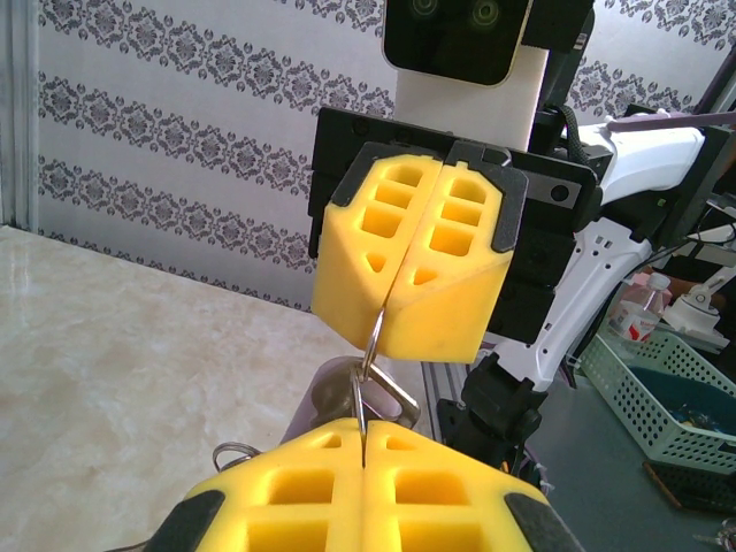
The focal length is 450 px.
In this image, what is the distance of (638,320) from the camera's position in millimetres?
799

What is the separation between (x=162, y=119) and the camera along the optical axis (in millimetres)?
716

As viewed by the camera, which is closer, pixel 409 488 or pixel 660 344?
pixel 409 488

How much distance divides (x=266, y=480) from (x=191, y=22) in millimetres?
750

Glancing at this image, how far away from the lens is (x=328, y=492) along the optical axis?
0.234 ft

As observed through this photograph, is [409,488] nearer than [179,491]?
Yes

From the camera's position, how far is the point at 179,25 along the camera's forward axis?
65.7 cm

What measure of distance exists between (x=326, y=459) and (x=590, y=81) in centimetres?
76.7

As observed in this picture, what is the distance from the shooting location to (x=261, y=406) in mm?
553

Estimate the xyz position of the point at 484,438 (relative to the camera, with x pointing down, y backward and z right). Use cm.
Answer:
(18.5, -52.5, 14.5)

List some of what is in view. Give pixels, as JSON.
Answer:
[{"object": "keyring", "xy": [375, 338]}]

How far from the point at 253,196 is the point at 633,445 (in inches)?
29.14

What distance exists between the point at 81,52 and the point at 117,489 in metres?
0.632

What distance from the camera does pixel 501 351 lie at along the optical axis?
511 millimetres

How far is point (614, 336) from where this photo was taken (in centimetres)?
82.6

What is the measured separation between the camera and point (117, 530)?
0.377 m

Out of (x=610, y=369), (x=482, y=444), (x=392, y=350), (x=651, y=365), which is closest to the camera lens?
(x=392, y=350)

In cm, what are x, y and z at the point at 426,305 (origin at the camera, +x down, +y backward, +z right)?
(0.6, -10.4, 1.5)
